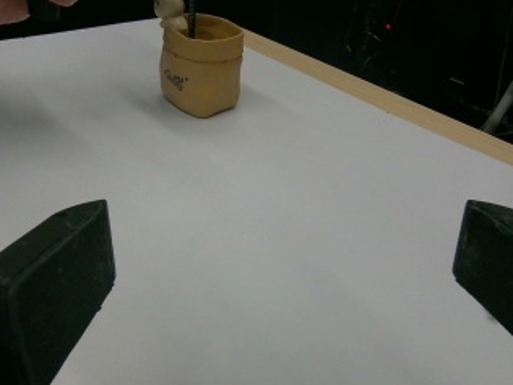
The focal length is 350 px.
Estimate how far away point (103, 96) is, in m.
0.363
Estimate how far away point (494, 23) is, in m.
1.440
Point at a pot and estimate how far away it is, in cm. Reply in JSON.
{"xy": [202, 64], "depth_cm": 31.2}
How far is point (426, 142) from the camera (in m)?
0.352
